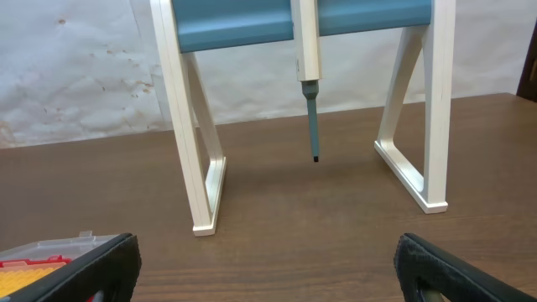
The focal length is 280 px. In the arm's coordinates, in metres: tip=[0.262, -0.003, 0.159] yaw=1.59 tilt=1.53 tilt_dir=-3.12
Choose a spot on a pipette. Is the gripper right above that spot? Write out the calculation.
Pipette: at (306, 50)
Where the gripper would land: below the image
Error right in the image ≈ 0.037 m
Error up in the image ≈ 0.203 m
Image right, in the arm's axes = (cos(yaw), sin(yaw)) = (cos(1.59), sin(1.59)) = (-0.019, 1.000)
Image up, in the arm's axes = (-sin(yaw), cos(yaw)) = (-1.000, -0.019)
Move = error right × image right + error up × image up = 0.037 × (-0.019, 1.000) + 0.203 × (-1.000, -0.019) = (-0.204, 0.033) m
Target = tip + move = (0.262, -0.003) + (-0.204, 0.033) = (0.058, 0.030) m
Distance to move = √((-0.204)² + 0.033²) = 0.207 m
Lined up (within 0.02 m)? 0.207 ≥ 0.02, so no
